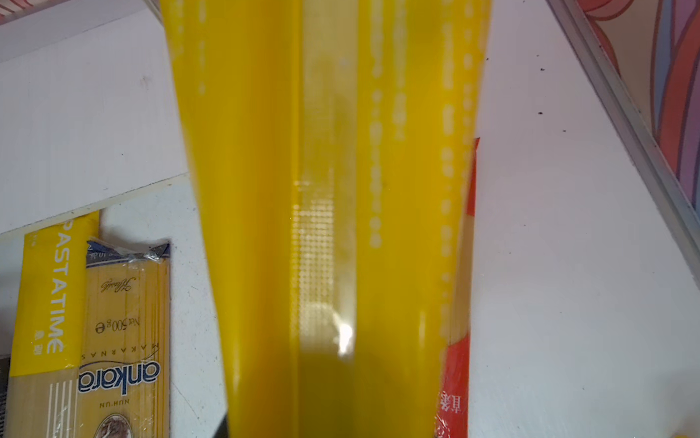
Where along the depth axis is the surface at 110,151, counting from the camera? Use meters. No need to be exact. 0.31 meters.
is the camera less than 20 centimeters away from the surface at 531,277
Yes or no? No.
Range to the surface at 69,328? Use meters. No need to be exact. 0.32 meters.
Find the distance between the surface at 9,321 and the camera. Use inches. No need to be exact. 14 inches.
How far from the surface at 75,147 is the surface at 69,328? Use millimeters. 171 millimeters.
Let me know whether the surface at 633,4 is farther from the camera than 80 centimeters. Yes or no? No.
